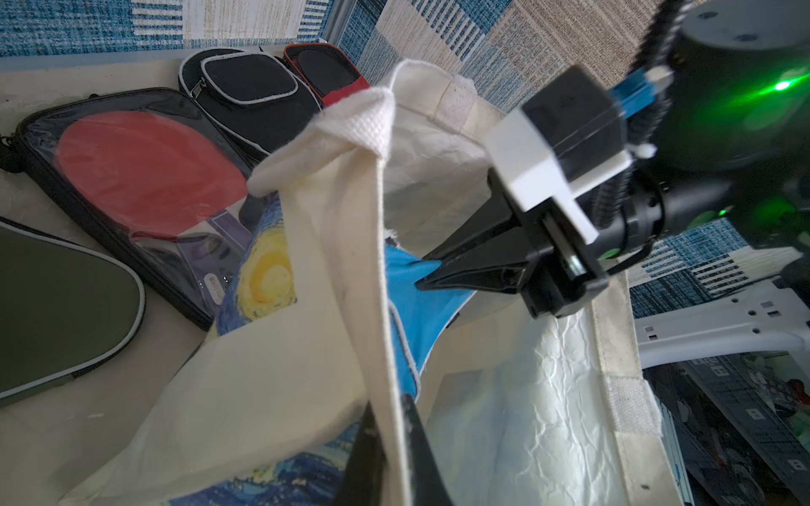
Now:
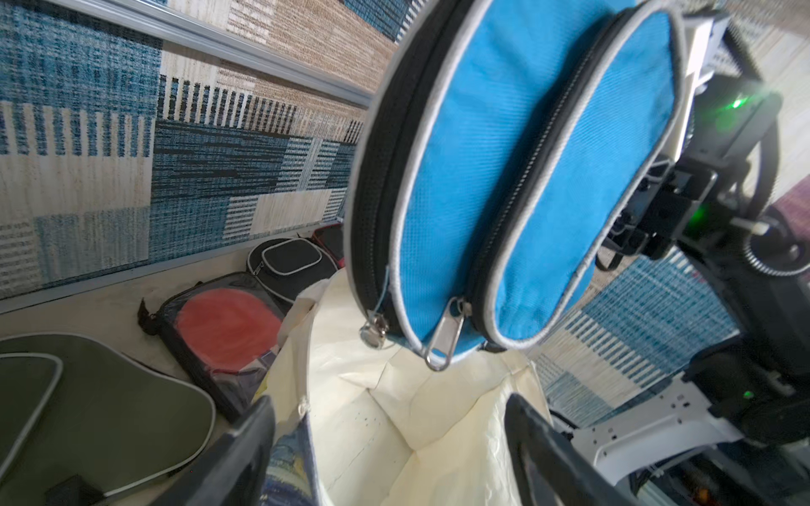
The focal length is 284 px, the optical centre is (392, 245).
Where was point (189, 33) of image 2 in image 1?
out of view
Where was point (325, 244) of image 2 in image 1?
[302, 70]
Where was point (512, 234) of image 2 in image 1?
out of view
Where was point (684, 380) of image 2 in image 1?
[778, 285]
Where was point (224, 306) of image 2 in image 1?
[142, 139]
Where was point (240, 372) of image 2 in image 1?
[179, 238]
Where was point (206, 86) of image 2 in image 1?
out of view
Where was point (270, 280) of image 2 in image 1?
[218, 109]
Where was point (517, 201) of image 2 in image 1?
moved
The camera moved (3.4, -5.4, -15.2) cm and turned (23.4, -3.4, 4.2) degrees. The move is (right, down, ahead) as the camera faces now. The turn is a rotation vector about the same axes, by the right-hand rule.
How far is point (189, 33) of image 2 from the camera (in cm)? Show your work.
In image 1: out of view, so can't triangulate
Estimated depth ≈ 35.9 cm
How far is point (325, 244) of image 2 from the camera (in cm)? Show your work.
In image 1: (302, 70)
Lens distortion: small, but non-square pixels can throw off triangulation
Estimated depth ≈ 76.9 cm
